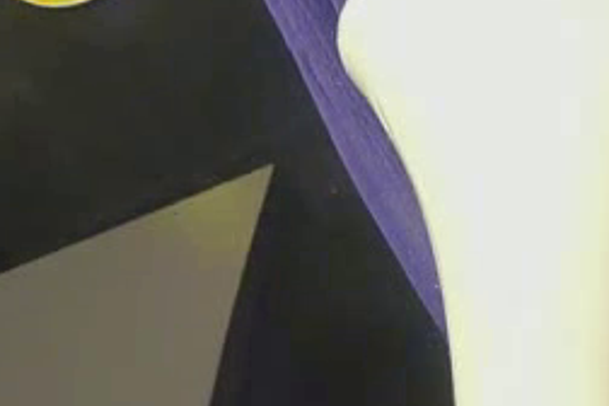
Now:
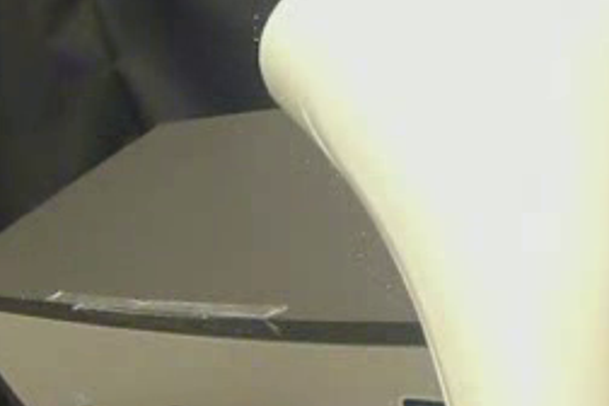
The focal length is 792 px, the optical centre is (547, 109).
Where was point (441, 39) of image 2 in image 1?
moved
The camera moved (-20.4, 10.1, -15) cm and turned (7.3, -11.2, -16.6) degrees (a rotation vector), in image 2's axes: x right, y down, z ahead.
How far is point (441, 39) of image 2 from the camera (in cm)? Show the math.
In image 1: it moved, so can't triangulate
Depth by eye ≈ 14.9 cm
